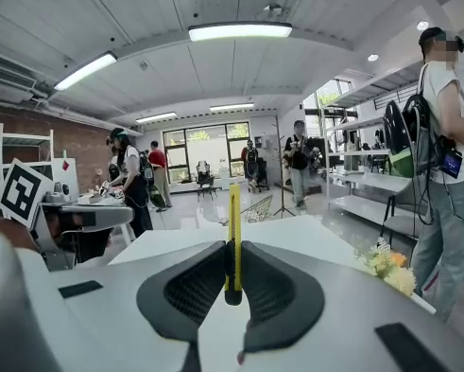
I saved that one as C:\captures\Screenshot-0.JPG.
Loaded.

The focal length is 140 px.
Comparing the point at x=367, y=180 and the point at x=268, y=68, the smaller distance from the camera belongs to the point at x=367, y=180.
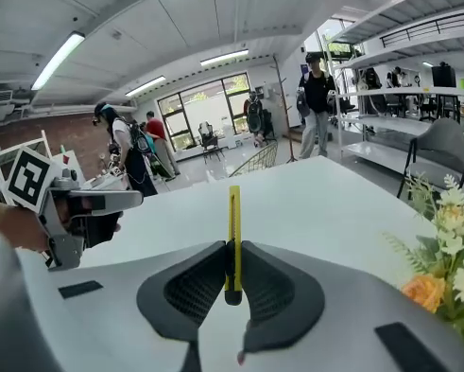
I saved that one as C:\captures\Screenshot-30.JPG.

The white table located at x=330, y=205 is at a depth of 26 centimetres.
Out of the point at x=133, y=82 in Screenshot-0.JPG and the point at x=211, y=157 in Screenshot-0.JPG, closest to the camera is the point at x=133, y=82 in Screenshot-0.JPG.
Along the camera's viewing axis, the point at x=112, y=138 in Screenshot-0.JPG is 145 centimetres out.
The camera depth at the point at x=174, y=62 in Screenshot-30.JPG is 250 centimetres.
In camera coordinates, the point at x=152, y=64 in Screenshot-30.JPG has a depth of 240 centimetres.
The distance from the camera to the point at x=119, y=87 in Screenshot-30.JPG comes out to 259 centimetres.
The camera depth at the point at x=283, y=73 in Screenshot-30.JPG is 388 centimetres.
